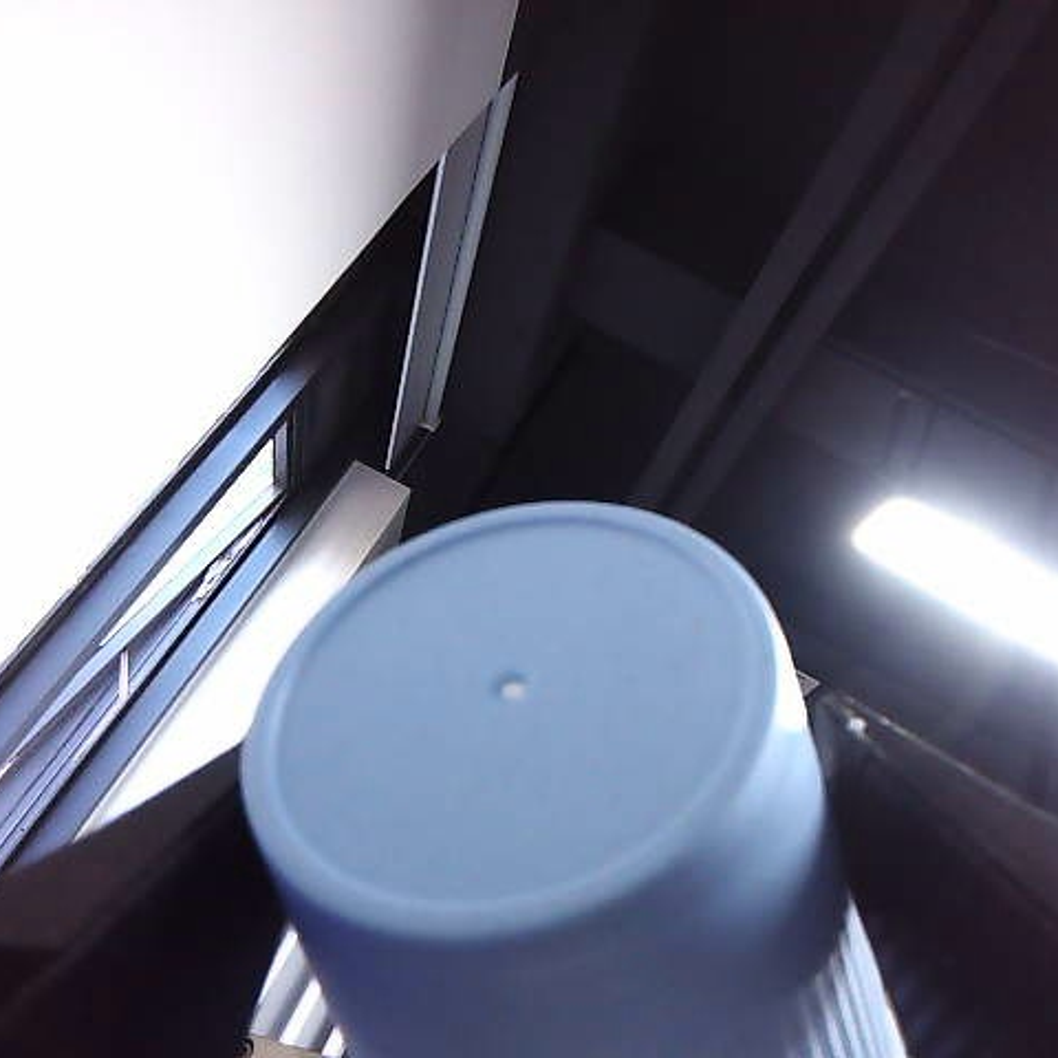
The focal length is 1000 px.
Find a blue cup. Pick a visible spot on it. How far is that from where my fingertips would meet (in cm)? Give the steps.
Where the fingertips would meet: at (566, 732), depth ~ 13.3 cm
Blue cup: at (534, 794), depth ~ 9.0 cm
Forward = object depth - fingertip depth = 9.0 - 13.3 = -4.3 cm
Right of the fingertips ~ -0.3 cm
Down from the fingertips ~ -0.3 cm
Total distance = sqrt(forward**2 + right**2 + down**2) = sqrt((-4.3)**2 + (-0.3)**2 + (-0.3)**2) = 4.3 cm
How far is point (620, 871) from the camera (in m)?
0.084
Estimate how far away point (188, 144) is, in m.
1.177
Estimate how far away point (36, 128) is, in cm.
95.7
